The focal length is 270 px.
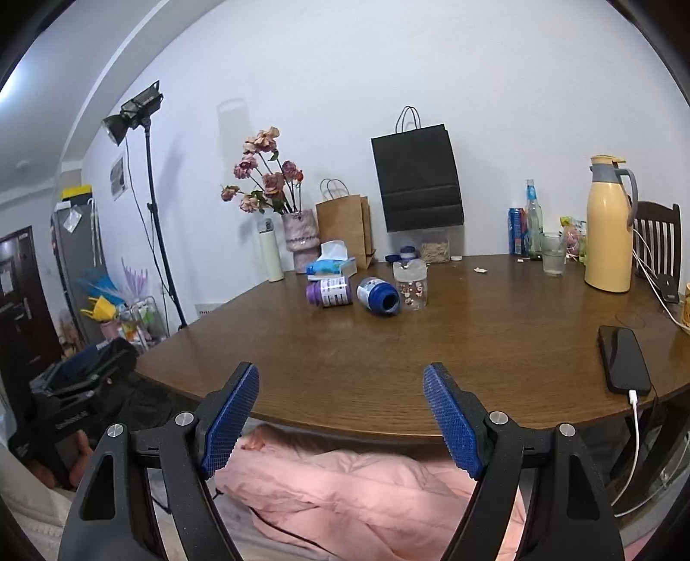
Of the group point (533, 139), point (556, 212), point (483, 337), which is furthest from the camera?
point (556, 212)

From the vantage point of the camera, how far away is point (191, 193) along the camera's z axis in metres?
1.224

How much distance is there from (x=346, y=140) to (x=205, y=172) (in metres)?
0.778

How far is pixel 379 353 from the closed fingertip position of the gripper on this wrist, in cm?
27.0

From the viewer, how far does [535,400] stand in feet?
0.705

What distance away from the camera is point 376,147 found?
76.3 centimetres

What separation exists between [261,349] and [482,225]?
0.815 metres

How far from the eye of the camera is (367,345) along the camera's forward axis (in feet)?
1.374

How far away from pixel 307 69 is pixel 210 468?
1233mm

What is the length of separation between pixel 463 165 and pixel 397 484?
0.922 metres

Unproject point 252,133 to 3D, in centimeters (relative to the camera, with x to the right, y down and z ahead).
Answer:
(-39.6, -71.6, 99.0)

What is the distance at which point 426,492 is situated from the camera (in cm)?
19.9

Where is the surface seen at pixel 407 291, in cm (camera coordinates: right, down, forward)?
(12.7, -0.4, 49.7)

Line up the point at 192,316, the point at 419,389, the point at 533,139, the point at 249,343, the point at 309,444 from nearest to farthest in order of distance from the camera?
the point at 419,389
the point at 309,444
the point at 249,343
the point at 533,139
the point at 192,316

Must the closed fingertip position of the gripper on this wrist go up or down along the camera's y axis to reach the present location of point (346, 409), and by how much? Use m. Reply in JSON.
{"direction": "down", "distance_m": 0.096}

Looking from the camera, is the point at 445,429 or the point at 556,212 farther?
the point at 556,212

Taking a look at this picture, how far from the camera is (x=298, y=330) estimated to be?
0.519 metres

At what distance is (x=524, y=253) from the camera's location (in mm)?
756

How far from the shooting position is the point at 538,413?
0.644 feet

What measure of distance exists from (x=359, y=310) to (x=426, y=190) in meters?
0.450

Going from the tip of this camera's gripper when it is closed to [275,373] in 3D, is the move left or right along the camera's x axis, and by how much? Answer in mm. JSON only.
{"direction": "left", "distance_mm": 99}

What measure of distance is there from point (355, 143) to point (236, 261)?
0.799m

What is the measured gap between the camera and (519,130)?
0.640m

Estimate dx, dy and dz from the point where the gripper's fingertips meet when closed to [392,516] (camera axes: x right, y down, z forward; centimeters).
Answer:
(4.8, 17.6, 5.4)

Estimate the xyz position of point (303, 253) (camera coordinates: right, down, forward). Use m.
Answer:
(-0.140, -0.149, 0.994)

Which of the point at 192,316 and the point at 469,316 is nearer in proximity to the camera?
the point at 469,316

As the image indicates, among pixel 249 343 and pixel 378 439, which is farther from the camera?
pixel 249 343
